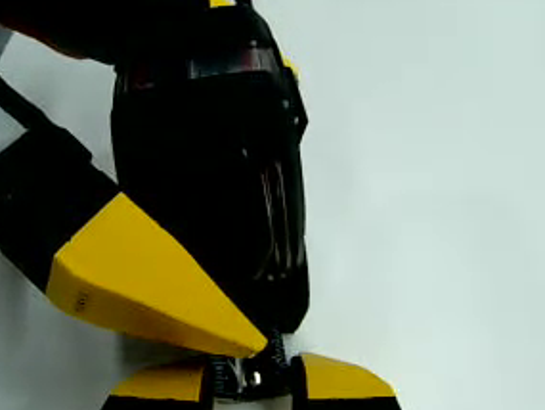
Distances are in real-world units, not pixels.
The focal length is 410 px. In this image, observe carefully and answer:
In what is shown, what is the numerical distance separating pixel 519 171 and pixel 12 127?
0.666 feet

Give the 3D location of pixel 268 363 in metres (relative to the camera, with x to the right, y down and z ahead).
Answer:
(-0.001, 0.051, 0.123)

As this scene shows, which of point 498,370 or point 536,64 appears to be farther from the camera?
point 536,64

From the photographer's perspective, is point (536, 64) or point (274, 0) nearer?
point (536, 64)

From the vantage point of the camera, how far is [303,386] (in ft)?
0.296

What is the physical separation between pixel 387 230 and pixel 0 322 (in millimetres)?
170

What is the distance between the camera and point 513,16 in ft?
0.784

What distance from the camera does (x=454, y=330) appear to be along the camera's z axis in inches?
5.43

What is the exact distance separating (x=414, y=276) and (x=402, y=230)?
0.068 ft

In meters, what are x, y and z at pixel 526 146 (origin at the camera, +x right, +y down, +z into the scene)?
(0.132, -0.026, 0.178)

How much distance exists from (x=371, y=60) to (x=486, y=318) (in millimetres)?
154

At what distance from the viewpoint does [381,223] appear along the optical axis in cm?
16.5

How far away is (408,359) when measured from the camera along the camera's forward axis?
0.441 feet

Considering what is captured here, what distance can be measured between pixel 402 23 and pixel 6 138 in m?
0.242

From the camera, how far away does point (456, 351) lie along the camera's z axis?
0.134 m

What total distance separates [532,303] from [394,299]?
6.1cm

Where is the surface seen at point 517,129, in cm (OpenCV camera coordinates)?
(13.1, -3.6, 18.5)

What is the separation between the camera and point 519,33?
0.228 m

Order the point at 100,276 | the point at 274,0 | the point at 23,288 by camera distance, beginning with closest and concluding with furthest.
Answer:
the point at 100,276 < the point at 23,288 < the point at 274,0

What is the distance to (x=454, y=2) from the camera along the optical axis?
0.249 meters

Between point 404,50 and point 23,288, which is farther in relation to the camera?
point 404,50

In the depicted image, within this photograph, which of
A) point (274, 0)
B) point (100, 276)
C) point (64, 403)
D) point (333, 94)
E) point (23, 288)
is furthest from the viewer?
point (274, 0)

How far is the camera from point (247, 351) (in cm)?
9.5
